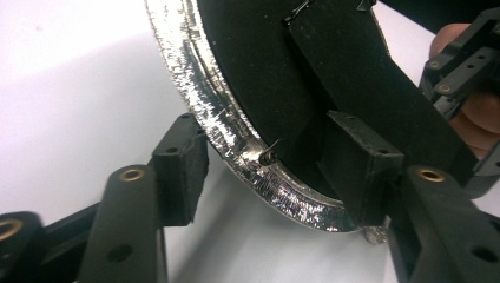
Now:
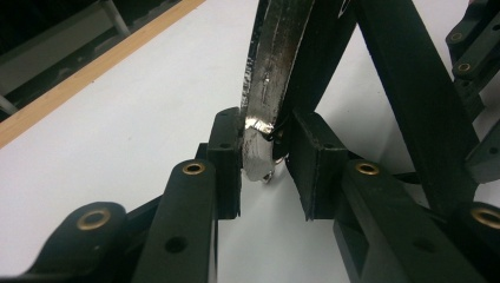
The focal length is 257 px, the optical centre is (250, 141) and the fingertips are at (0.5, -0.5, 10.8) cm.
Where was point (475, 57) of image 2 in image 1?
[455, 81]
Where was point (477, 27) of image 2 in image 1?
[453, 61]
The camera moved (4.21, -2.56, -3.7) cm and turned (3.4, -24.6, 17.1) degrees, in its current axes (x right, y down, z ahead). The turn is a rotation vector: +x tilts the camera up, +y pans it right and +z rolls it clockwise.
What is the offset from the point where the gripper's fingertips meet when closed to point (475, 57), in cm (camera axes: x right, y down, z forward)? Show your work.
Same point in image 1: (455, 81)
Lens distortion: small
Without the rotation = (455, 81) rotated by (-3.4, 24.6, -17.1) degrees = (686, -53)
Disparity in x = 686 − 475 = 211 px
Pixels from centre = 686 − 250 = 436 px
Depth = (focal length × move right − pixels from centre × move ahead) ÷ disparity = (257 × 4.21 − 436 × (-3.7)) ÷ 211 = (1081.97 − (-1613.2)) ÷ 211 = 2695.17 ÷ 211 = 12.8 cm
Right of the camera ≈ 11.4 cm
Down from the camera ≈ -4.2 cm
Offset = (right, down, depth) − fingertips = (11.4, -4.2, 12.8) − (0.5, -0.5, 10.8) = (10.9, -3.7, 2.0) cm
Is that point where the fingertips would close? no
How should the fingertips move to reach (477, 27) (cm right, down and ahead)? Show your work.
Same point in image 1: (453, 61)
Lens distortion: small
Without the rotation = (453, 61) rotated by (-3.4, 24.6, -17.1) degrees = (666, -79)
Disparity in x = 666 − 477 = 189 px
Pixels from centre = 666 − 250 = 416 px
Depth = (focal length × move right − pixels from centre × move ahead) ÷ disparity = (257 × 4.21 − 416 × (-3.7)) ÷ 189 = (1081.97 − (-1539.2)) ÷ 189 = 2621.17 ÷ 189 = 13.9 cm
Right of the camera = (x − centre x) × depth ÷ focal length = (477 − 250) × 13.9 ÷ 257 = 12.3 cm
Down from the camera = (y − centre y) × depth ÷ focal length = (27 − 141) × 13.9 ÷ 257 = -6.2 cm
Offset = (right, down, depth) − fingertips = (12.3, -6.2, 13.9) − (0.5, -0.5, 10.8) = (11.8, -5.7, 3.1) cm
Is that point where the fingertips would close? no
